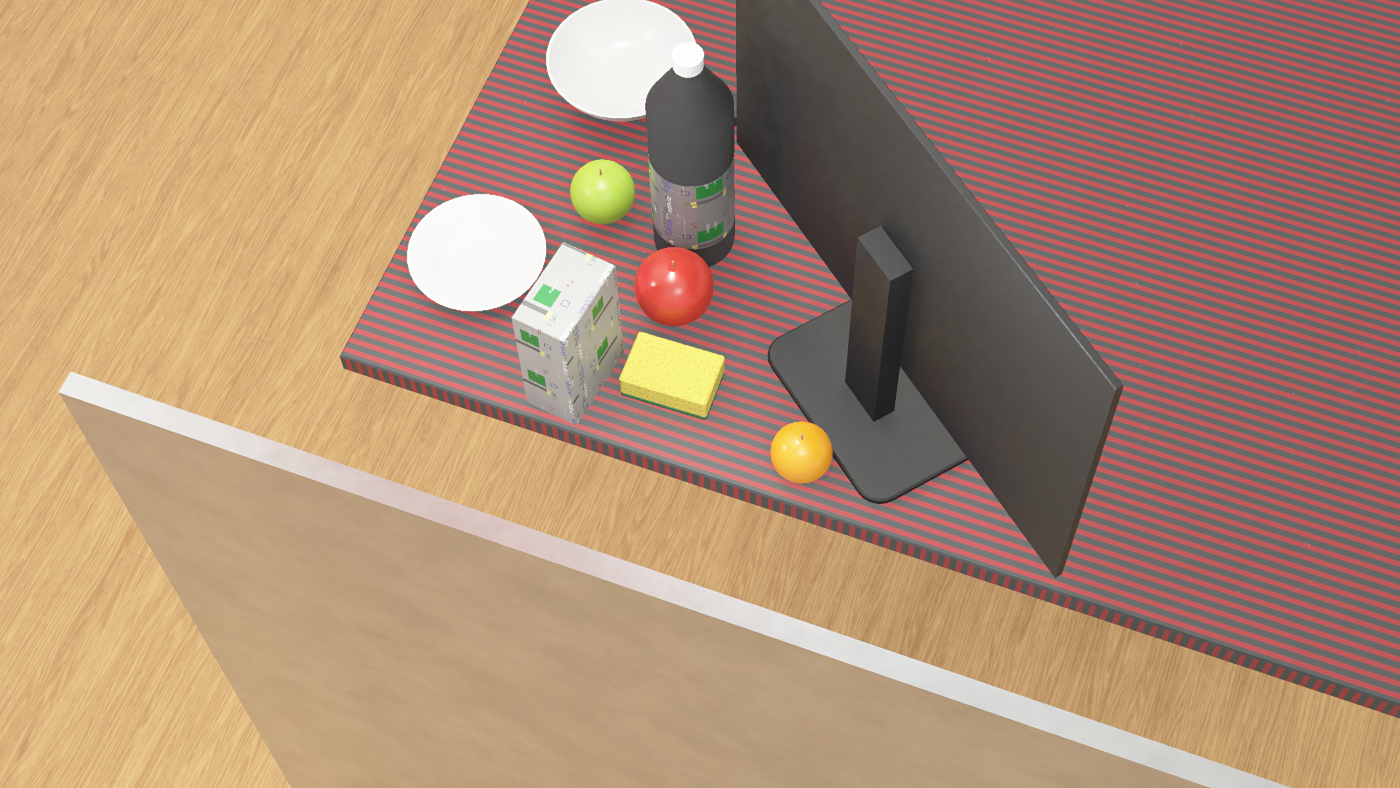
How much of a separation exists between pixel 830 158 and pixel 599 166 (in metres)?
0.350

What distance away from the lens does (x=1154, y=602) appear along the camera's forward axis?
6.670ft

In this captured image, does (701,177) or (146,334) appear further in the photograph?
(146,334)

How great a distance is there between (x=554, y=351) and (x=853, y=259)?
1.002ft

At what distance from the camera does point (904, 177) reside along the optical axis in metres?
1.815

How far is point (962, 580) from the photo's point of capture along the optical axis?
3.012 metres

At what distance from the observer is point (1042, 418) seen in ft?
5.865

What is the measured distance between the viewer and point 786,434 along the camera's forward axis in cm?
207.0

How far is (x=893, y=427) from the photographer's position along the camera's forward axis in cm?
212.1

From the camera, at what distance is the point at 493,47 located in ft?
11.492

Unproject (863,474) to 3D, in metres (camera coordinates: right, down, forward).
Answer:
(0.165, 0.081, 2.096)

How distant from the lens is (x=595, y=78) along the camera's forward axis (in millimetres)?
2352

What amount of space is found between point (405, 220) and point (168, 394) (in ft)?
1.529

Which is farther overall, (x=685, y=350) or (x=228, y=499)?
(x=685, y=350)

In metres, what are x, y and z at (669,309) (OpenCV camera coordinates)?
(-0.031, -0.087, 2.142)

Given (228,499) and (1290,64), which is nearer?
(228,499)

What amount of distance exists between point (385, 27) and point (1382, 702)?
2.151 m
